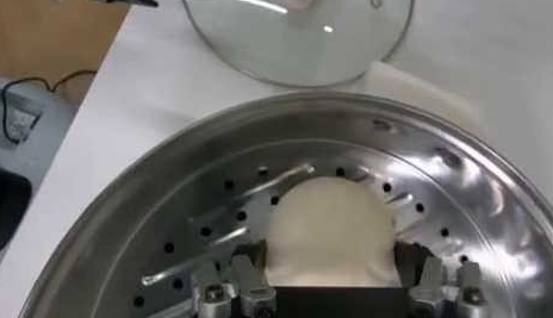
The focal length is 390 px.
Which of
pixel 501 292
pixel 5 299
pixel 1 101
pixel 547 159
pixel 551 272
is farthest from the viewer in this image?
pixel 1 101

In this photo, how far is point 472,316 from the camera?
0.140 meters

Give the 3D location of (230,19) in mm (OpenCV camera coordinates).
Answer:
(-52, -160, 453)

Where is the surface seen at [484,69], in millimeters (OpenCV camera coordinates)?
(259, -111, 462)

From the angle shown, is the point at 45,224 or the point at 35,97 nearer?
the point at 45,224

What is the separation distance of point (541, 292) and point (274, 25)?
1.212 ft

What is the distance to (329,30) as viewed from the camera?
0.455m

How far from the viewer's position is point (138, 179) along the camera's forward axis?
202mm

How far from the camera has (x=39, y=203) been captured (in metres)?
0.406

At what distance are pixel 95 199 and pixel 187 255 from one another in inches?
3.65

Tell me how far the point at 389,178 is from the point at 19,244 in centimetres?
35.7

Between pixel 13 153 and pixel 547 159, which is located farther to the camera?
pixel 13 153

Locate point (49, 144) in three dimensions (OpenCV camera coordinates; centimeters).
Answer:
(-49.9, -3.2, 90.7)

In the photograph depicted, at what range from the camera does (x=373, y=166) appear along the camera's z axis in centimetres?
26.1

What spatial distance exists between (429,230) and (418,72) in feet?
0.829

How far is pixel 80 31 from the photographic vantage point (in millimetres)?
1176

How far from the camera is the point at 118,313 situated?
239 millimetres

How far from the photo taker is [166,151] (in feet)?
0.665

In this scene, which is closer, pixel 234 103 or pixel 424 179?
pixel 424 179

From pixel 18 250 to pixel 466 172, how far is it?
40.6cm

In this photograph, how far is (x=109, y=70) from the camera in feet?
1.438

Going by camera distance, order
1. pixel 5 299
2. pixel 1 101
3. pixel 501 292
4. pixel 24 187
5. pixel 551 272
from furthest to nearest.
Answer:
pixel 1 101 > pixel 24 187 > pixel 5 299 > pixel 501 292 > pixel 551 272

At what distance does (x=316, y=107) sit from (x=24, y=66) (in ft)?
3.985
